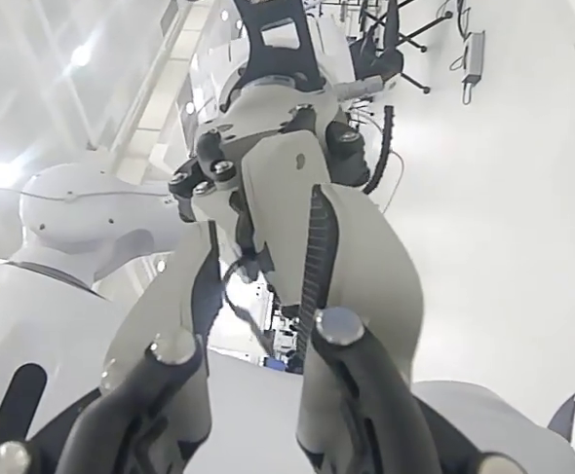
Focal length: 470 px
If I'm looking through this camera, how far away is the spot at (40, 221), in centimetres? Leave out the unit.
49.2

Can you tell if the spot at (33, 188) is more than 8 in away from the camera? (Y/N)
Y

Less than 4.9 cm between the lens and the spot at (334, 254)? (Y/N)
N

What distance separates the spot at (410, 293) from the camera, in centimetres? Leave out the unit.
10.6

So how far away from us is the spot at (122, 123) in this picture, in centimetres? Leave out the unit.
575.1

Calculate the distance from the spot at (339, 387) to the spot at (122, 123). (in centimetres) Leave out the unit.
621.2

